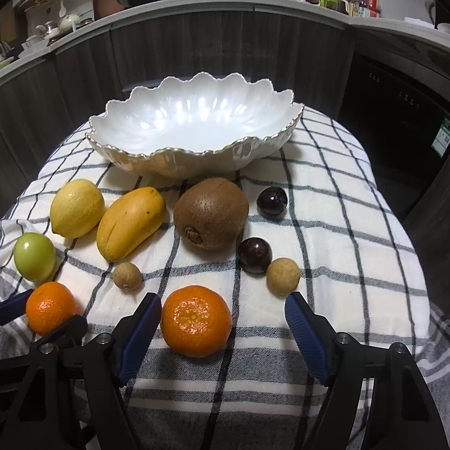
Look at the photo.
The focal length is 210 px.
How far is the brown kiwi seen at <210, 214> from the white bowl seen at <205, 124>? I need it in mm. Roughly 229 millimetres.
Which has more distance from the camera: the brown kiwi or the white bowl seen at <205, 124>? The farther one is the white bowl.
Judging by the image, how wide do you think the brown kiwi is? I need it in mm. 53 millimetres, roughly.
